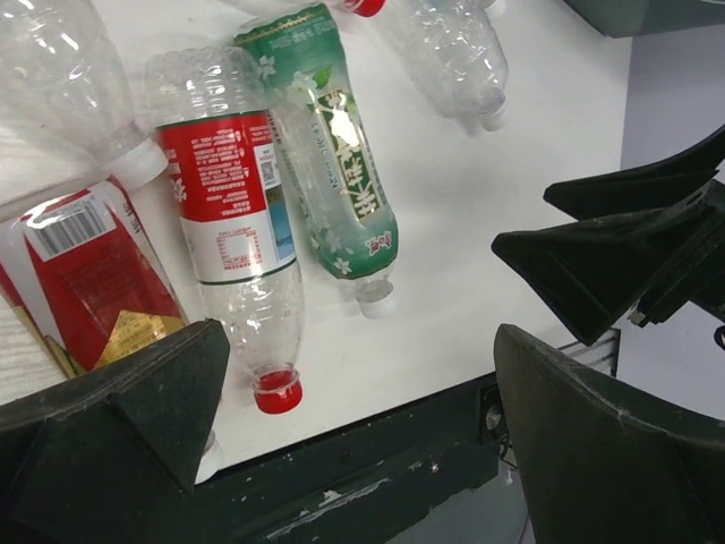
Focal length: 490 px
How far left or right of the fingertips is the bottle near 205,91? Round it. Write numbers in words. Left: three inches.
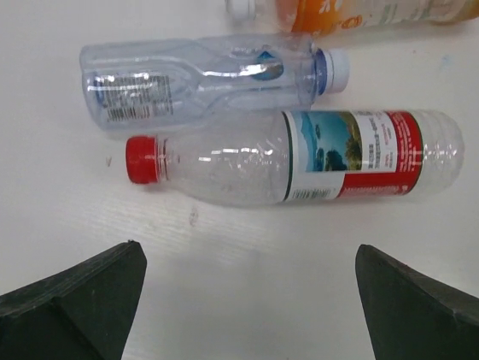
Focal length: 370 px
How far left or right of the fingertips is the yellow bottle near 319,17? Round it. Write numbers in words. Right: two inches.
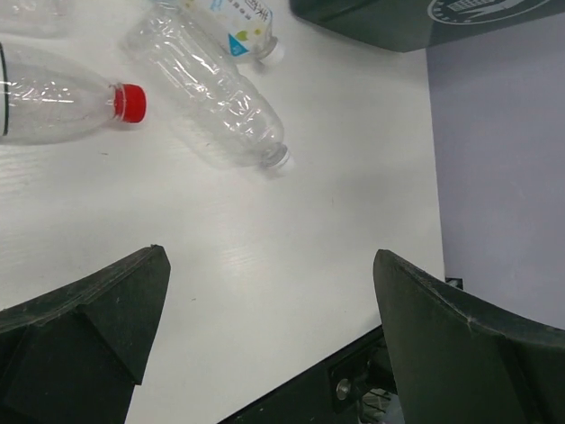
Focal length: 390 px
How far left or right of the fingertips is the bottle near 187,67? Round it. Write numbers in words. Left: three inches.
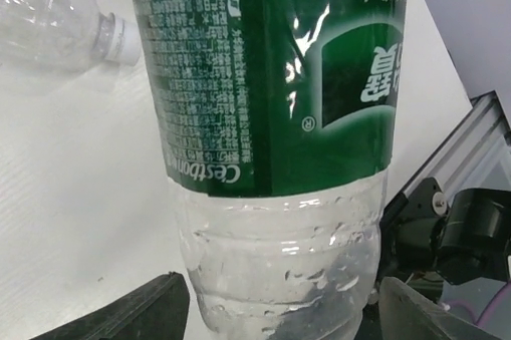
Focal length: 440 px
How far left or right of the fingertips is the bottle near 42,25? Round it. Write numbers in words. Left: six inches.
